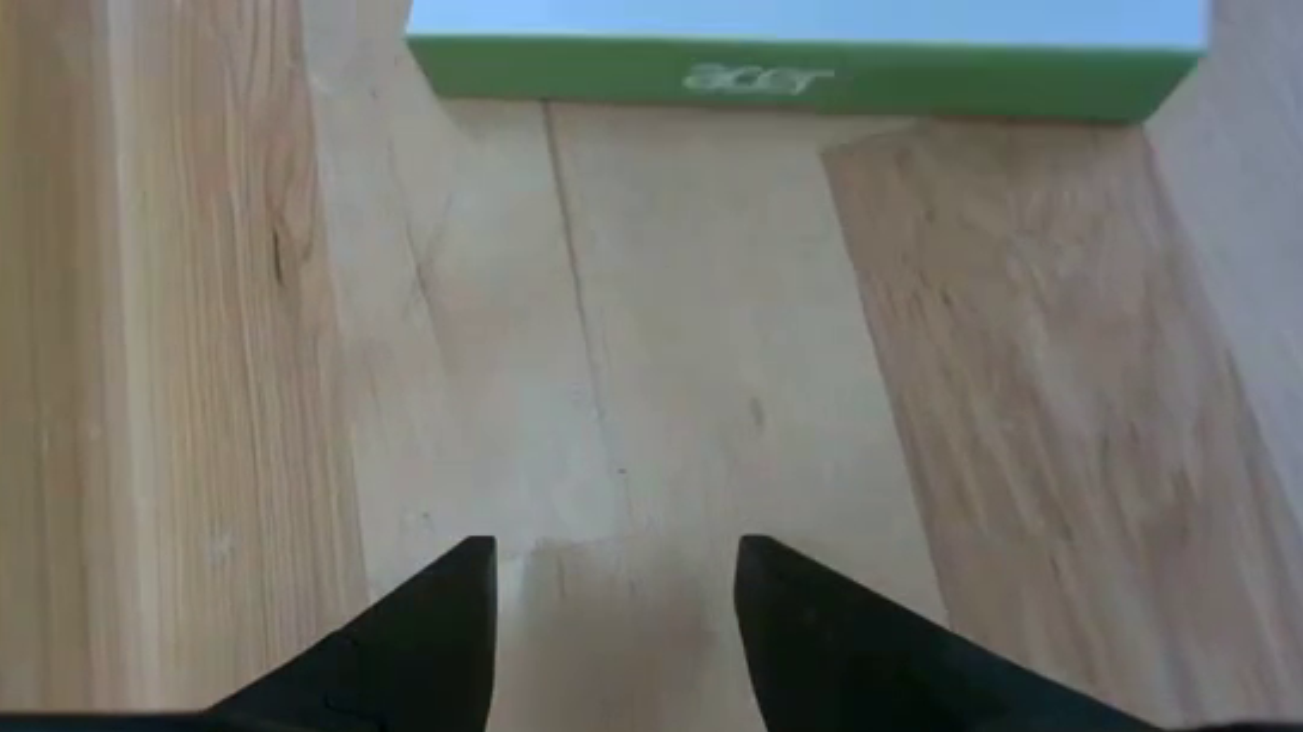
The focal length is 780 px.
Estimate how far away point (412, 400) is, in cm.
13.5
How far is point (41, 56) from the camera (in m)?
0.168
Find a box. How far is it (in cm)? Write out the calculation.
Position in the image: (995, 58)
Endpoints: (419, 61), (1196, 61)
Size in pixels = 1196 − 419 = 777 px
Physical size ≈ 11.7 cm
Depth = focal length × physical size / size in pixels = 780 × 11.7 / 777 = 11.7 cm
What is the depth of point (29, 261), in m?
0.158
